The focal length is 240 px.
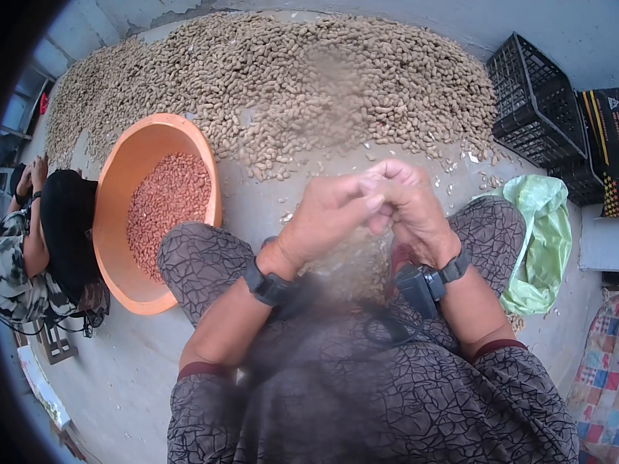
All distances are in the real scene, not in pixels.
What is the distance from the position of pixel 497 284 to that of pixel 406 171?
0.229m

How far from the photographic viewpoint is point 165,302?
43.8cm

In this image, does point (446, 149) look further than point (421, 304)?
Yes

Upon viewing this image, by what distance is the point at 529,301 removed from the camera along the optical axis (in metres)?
0.403

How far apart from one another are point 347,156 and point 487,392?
2.097 ft

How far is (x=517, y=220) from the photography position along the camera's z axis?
24.4 cm

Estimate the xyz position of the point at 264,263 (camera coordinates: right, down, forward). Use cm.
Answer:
(-4.6, 3.1, 23.3)

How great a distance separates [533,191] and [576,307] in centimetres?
81.6

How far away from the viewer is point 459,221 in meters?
0.312

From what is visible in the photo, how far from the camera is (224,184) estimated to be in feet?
2.183

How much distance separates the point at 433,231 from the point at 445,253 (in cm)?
3.5

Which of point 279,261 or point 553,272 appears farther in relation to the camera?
point 553,272

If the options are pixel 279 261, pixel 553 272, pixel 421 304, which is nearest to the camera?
pixel 279 261

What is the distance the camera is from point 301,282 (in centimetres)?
28.7

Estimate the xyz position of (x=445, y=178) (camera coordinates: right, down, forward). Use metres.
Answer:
(0.415, -0.171, 0.637)

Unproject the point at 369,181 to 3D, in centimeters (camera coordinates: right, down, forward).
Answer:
(5.8, -5.0, 22.6)

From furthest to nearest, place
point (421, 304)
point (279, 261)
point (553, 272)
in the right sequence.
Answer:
1. point (553, 272)
2. point (421, 304)
3. point (279, 261)

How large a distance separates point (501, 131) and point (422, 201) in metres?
0.721

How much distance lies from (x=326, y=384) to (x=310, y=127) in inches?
24.59

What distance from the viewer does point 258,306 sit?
9.41 inches

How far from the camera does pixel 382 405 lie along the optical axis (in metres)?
0.183

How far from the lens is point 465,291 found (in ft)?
0.796
